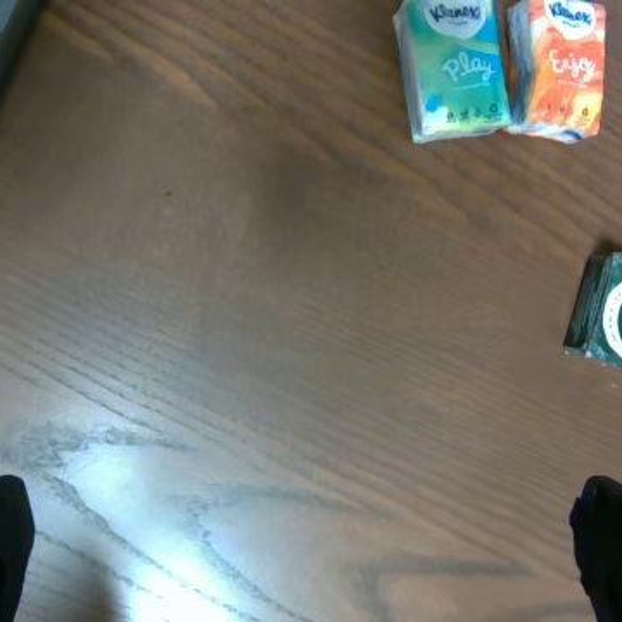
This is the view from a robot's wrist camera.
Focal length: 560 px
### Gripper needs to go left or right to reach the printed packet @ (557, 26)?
Right

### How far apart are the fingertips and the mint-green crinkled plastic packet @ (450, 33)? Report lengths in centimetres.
28.7 cm

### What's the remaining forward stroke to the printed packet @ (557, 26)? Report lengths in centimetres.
26.9 cm

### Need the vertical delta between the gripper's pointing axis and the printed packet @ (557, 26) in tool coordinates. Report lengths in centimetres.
Up by 7.9 cm

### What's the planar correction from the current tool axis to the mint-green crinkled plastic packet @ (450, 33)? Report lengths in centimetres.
Right by 8.2 cm, then up by 7.5 cm

